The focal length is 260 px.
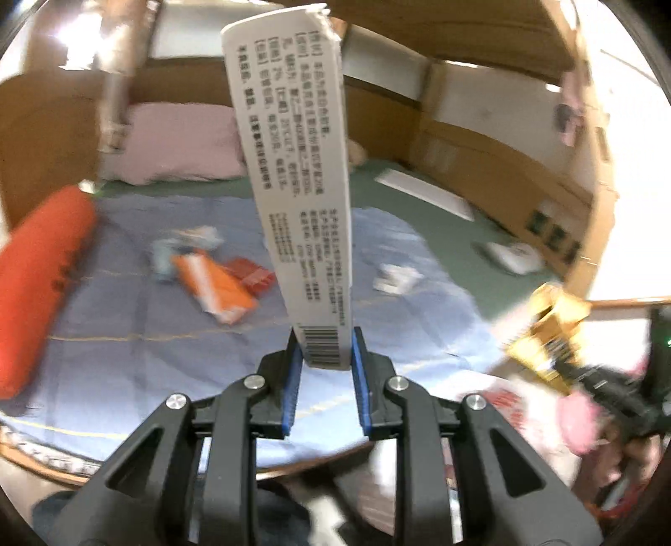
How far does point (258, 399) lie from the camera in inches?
2.94

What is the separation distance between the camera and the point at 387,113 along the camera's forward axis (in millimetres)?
1509

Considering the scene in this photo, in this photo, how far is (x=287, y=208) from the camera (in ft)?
0.212

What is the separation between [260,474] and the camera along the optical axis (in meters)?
0.222

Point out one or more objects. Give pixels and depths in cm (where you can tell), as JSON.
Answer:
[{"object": "chip bag", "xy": [545, 332]}, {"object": "tall white medicine carton", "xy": [289, 177], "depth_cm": 5.9}, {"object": "orange wrapper", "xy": [214, 286], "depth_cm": 39.5}, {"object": "white crumpled tissue", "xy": [396, 279], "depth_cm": 52.7}, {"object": "blue blanket", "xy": [126, 336], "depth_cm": 29.8}, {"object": "red packet", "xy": [252, 273], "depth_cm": 45.5}]

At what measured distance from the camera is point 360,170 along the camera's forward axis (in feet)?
4.285

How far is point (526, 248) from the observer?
87.4cm

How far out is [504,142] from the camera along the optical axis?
43.73 inches

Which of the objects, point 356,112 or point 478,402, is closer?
point 478,402

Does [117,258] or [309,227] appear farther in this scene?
[117,258]

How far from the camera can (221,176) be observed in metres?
0.820

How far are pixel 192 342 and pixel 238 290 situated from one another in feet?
0.392

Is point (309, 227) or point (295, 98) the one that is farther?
point (309, 227)

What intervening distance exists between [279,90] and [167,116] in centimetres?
108.8

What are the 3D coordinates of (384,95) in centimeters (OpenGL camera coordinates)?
(39.9, 118.4, -142.6)

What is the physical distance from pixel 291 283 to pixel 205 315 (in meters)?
0.354

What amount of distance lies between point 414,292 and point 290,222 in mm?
522

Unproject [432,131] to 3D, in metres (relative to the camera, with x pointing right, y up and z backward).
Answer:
(0.767, 1.002, -1.545)
